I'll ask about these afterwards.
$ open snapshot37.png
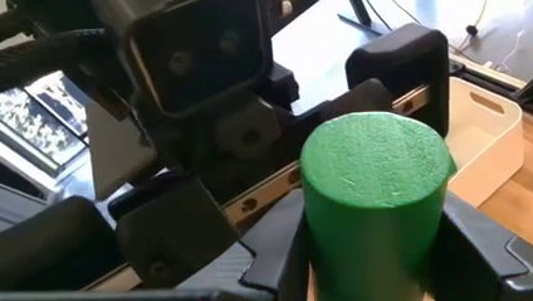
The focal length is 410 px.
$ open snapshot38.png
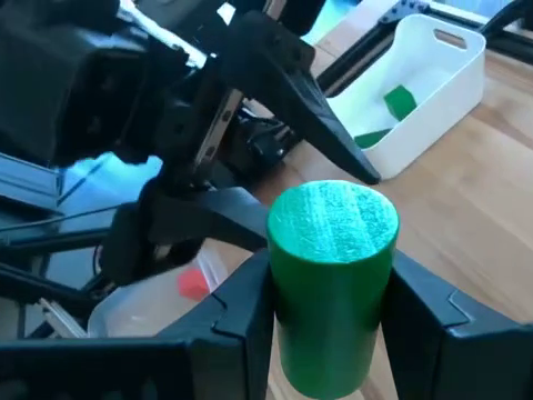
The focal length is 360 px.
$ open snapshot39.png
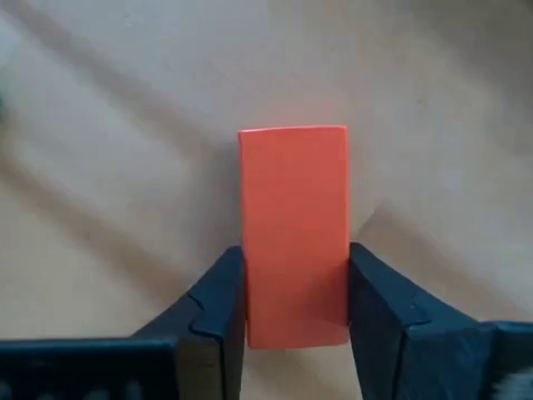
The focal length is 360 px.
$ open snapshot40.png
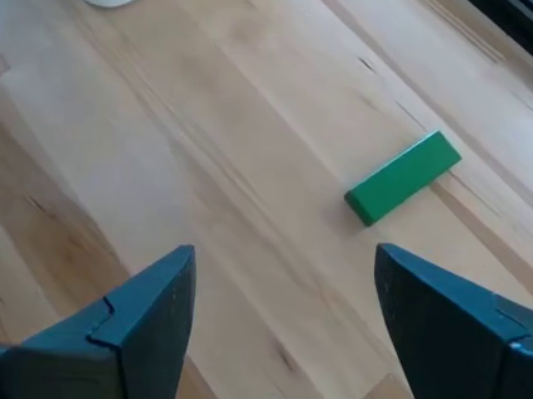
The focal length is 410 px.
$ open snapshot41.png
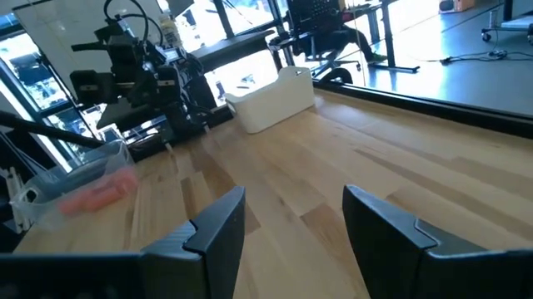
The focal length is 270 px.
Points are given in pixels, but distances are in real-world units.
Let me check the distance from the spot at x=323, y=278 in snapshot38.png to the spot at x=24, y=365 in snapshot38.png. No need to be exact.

approximately 5 centimeters

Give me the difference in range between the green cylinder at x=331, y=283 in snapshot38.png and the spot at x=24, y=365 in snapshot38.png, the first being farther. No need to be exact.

approximately 4 centimeters

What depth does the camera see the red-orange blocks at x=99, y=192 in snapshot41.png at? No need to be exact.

approximately 52 centimeters

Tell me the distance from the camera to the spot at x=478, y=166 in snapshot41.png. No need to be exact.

approximately 31 centimeters

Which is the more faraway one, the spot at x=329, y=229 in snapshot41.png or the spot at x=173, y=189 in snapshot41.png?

the spot at x=173, y=189 in snapshot41.png

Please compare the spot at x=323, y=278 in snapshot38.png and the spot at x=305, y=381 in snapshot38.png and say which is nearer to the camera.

the spot at x=323, y=278 in snapshot38.png

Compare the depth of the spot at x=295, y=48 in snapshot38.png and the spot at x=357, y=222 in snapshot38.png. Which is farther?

the spot at x=295, y=48 in snapshot38.png

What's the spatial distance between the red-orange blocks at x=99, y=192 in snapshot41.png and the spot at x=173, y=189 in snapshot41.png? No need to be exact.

approximately 16 centimeters

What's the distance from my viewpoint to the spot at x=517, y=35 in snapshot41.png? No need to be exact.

approximately 283 centimeters

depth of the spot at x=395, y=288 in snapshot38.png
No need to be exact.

approximately 8 centimeters

